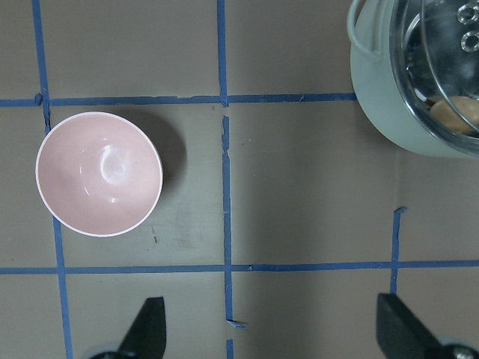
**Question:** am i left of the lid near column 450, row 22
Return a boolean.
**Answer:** true

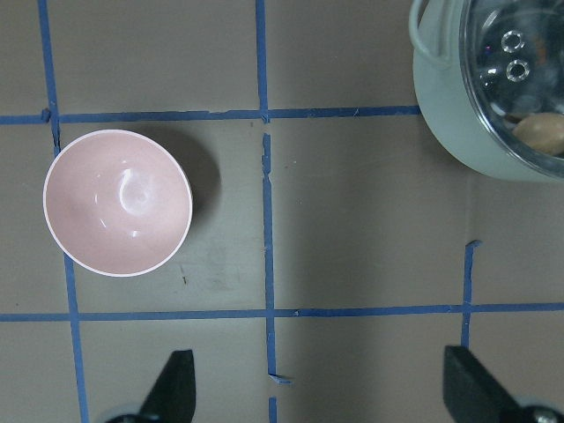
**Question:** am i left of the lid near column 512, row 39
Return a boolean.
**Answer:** true

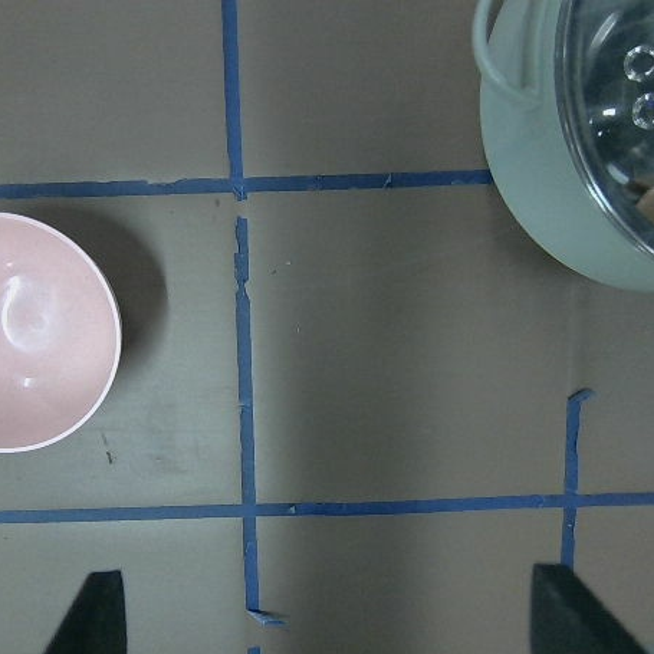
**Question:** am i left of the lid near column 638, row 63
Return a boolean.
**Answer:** true

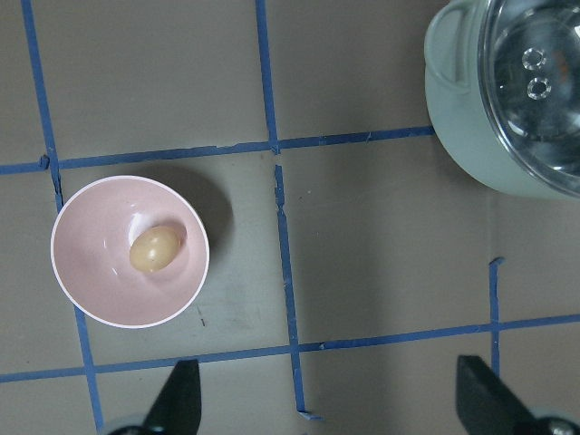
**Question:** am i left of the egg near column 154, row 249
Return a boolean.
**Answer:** false

